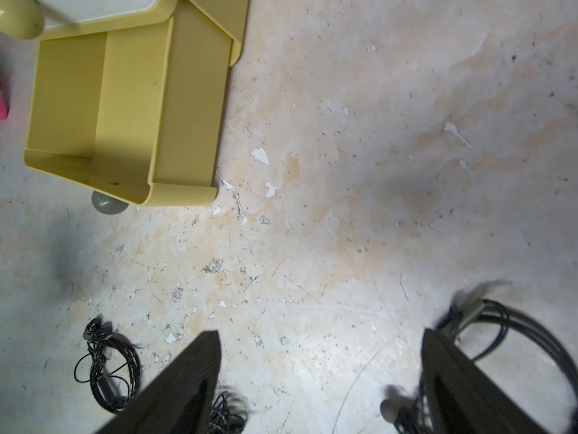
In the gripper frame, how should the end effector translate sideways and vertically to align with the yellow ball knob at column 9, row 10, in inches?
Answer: Left 8 inches, up 4 inches.
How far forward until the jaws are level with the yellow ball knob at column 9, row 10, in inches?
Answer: 5 inches.
